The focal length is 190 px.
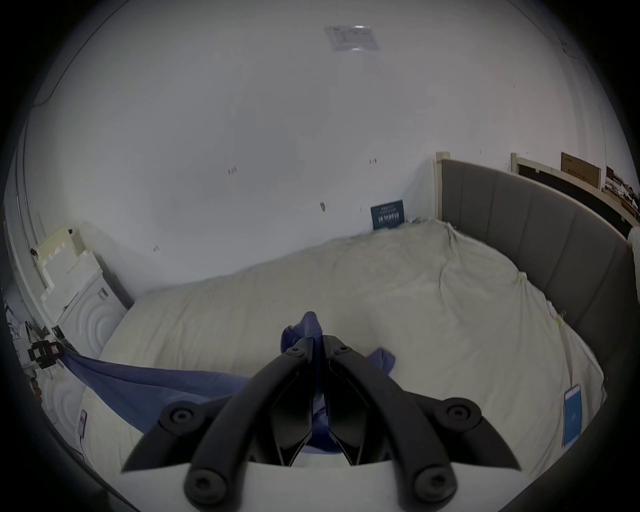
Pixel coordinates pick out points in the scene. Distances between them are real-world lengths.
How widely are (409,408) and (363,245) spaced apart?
76.3cm

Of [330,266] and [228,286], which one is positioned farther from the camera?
[228,286]

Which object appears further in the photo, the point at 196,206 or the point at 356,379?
the point at 196,206

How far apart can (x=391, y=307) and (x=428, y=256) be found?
0.865 feet

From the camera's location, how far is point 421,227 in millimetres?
771

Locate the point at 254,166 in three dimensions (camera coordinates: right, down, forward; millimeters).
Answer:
(-279, -381, 719)

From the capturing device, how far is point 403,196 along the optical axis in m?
0.859

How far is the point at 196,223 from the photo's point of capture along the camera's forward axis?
2.614 ft

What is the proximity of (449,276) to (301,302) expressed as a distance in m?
0.474

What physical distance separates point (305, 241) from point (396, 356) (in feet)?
2.209

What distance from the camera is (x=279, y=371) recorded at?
69 mm

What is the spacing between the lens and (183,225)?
2.590ft

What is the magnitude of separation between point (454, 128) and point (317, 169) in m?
0.781

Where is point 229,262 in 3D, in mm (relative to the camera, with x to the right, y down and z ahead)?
(-474, 30, 918)

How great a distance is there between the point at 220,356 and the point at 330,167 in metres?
0.817

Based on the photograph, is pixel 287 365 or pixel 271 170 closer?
pixel 287 365

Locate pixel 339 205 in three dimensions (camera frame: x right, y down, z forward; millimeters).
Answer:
(87, -235, 851)

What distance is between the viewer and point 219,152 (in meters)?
0.661

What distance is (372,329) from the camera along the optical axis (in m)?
0.443

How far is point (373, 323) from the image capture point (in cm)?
45.6

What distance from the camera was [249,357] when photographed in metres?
0.449
